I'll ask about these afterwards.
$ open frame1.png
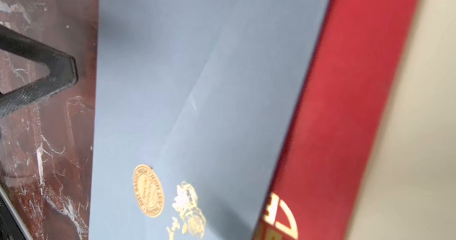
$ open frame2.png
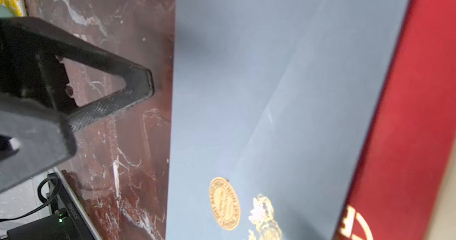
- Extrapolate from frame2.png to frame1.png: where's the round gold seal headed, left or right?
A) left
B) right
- A
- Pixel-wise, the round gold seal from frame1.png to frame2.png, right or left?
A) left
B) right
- B
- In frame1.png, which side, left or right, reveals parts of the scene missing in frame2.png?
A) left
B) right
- B
